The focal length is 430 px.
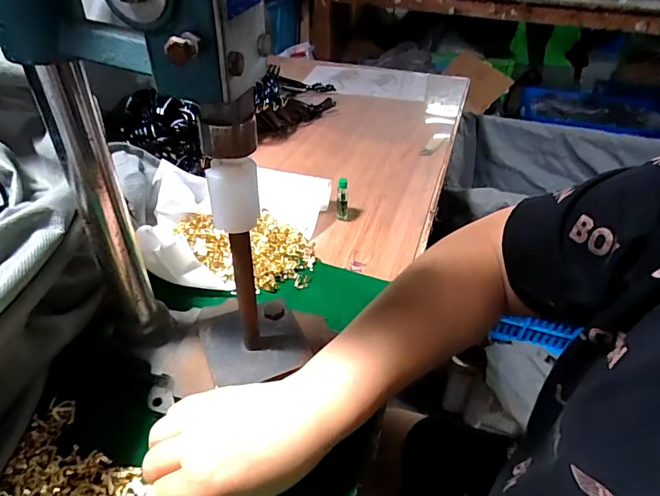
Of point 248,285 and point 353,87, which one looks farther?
point 353,87

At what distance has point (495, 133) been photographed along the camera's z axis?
1.234 m

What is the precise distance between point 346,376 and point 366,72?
0.997 metres

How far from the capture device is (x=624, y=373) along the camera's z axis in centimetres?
22.0

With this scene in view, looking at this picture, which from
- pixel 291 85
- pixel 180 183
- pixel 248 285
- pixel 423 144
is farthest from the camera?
pixel 291 85

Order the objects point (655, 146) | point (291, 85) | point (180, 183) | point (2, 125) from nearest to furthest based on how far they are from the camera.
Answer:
point (2, 125) → point (180, 183) → point (291, 85) → point (655, 146)

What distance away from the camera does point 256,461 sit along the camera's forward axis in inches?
9.64

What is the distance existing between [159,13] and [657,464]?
0.971 ft

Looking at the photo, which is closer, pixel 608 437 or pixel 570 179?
pixel 608 437

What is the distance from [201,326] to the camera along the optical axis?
0.365 metres

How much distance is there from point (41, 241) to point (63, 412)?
151 mm

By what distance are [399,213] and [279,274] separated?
0.208 metres

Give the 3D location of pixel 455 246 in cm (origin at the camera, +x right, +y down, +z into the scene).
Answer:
(10.0, -0.2, 34.0)

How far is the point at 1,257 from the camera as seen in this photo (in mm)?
247

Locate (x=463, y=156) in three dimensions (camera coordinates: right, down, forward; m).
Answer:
(0.333, -0.228, 1.062)

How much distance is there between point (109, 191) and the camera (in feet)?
0.915

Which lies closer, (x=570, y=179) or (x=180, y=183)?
(x=180, y=183)

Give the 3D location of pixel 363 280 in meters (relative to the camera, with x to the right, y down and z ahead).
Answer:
(0.037, 0.036, 0.472)

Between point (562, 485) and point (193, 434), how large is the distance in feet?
0.706

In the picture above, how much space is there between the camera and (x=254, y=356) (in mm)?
339

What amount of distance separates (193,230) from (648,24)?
2.551 meters

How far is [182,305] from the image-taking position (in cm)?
46.7

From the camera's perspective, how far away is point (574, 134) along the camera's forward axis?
1161 mm
